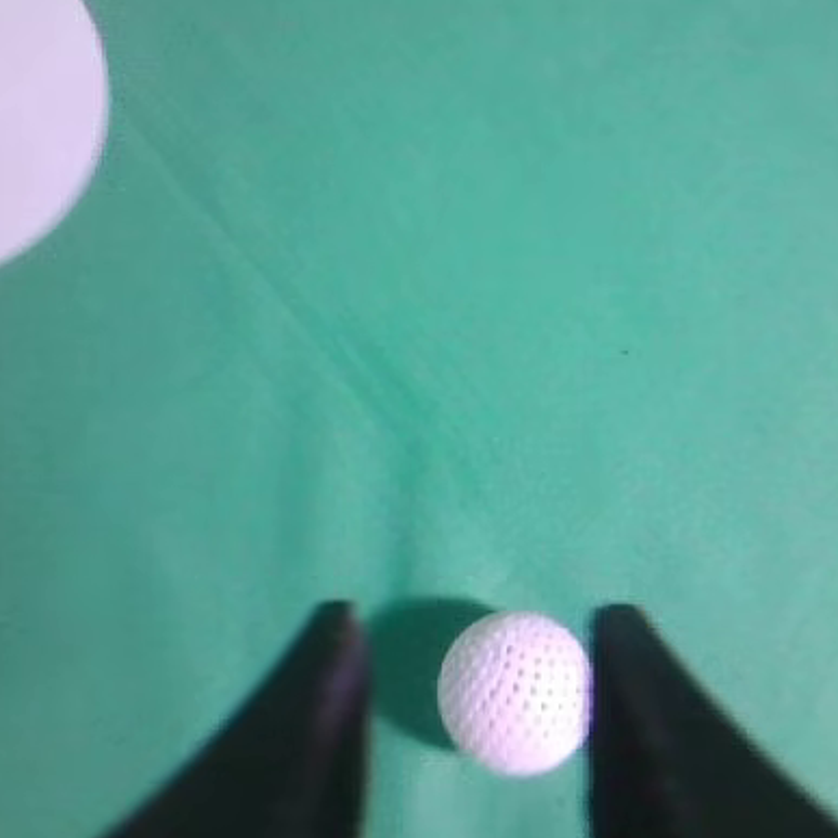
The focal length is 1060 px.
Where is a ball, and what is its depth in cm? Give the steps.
Pixel: (518, 674)
Edges: (514, 613), (514, 776)
Size in the image = 776 − 613 = 163 px
True size ≈ 4.0 cm
Distance = focal length × true size / size in the image = 1060 × 4.0 / 163 = 26.0 cm
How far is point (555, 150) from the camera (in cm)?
34.2
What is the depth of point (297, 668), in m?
0.096
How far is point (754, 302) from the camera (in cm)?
32.7
